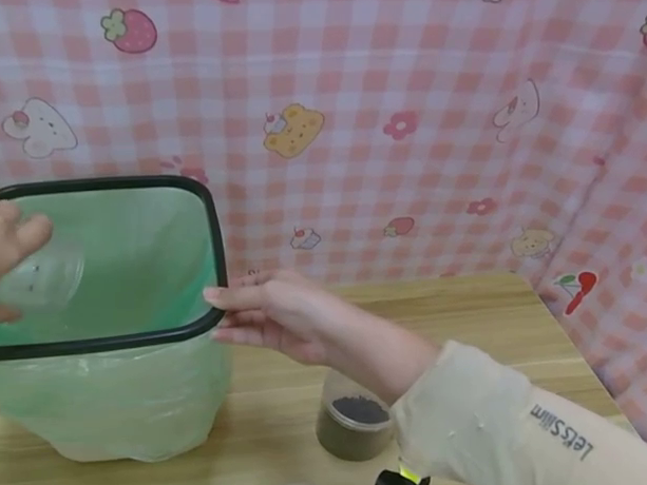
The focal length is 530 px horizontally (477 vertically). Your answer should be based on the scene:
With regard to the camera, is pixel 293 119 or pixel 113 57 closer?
pixel 113 57

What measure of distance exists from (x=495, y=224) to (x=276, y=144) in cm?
34.2

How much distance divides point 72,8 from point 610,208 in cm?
61.5

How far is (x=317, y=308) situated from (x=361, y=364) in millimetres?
49

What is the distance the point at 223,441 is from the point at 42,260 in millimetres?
296

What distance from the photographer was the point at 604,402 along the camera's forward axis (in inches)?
26.91

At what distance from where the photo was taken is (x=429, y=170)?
2.141ft

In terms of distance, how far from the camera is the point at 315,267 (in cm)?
75.7

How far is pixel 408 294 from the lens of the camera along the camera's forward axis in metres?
0.81

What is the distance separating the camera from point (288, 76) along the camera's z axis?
0.53m

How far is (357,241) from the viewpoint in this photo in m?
0.73

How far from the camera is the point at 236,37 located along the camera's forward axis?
486 millimetres

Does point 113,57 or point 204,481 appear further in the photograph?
point 204,481

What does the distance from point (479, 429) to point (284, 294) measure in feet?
0.49

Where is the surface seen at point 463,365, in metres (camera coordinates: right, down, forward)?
(0.078, 0.078, 0.304)

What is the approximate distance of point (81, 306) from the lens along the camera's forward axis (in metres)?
0.52

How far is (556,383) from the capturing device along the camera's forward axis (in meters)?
0.70

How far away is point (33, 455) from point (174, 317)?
0.24 metres

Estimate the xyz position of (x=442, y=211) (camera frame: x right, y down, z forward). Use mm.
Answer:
(151, -42, 712)

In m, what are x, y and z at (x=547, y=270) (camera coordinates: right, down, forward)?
(0.309, 0.047, 0.781)
